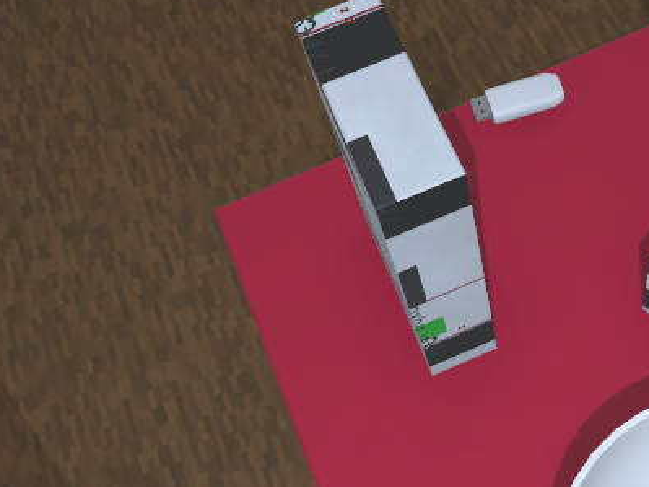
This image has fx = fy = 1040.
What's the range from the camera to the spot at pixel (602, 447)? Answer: Approximately 42 cm.
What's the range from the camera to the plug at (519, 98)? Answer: Approximately 56 cm.
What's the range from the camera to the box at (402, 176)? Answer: Approximately 37 cm.
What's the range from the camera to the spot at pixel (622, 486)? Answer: Approximately 44 cm.
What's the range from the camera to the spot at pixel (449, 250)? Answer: Approximately 41 cm.
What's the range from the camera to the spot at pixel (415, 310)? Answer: Approximately 44 cm.
